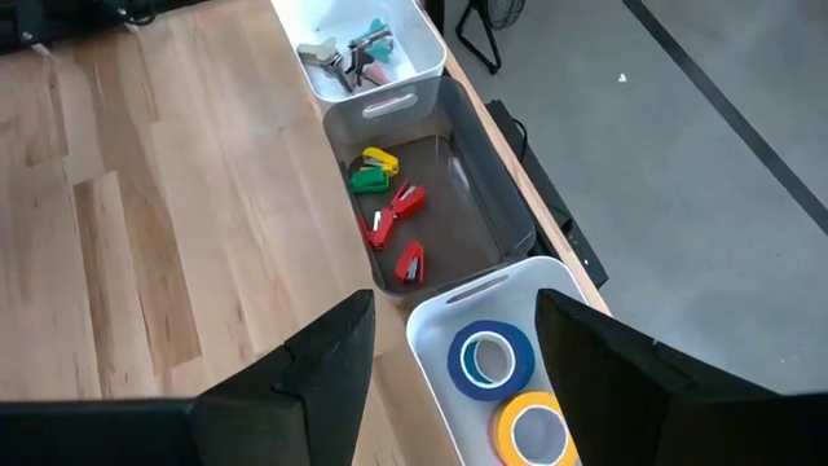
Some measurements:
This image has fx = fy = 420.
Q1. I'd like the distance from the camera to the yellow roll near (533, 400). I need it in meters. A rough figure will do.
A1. I'd estimate 0.31 metres.

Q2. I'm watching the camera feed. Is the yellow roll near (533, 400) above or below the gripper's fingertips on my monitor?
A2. In the frame, the yellow roll near (533, 400) is below the gripper's fingertips.

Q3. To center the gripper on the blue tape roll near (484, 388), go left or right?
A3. Confirmed: right.

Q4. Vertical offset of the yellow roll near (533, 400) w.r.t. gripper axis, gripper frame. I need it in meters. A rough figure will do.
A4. 0.17 metres down in the tool frame.

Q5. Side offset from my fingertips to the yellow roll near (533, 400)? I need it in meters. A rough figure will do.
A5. Should be 0.07 metres right.

